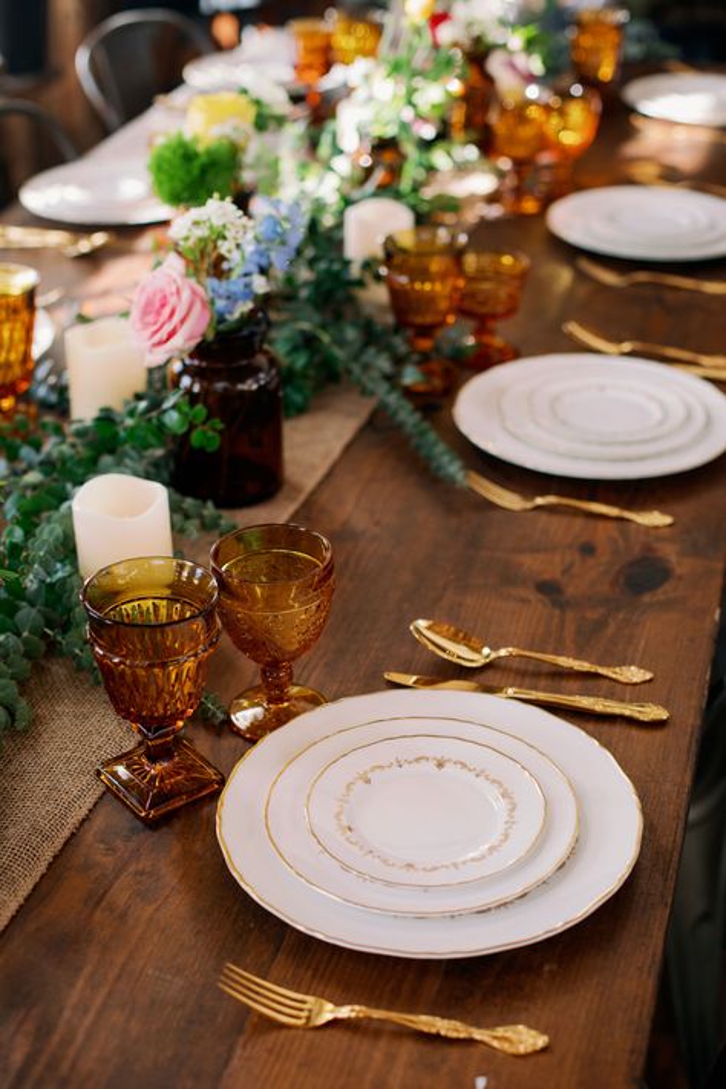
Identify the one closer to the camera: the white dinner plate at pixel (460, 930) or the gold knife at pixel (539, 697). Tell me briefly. Closer: the white dinner plate
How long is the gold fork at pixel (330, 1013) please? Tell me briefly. Probably 0.19 metres.
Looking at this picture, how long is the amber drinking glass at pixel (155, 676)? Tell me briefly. It comes to about 0.17 metres.
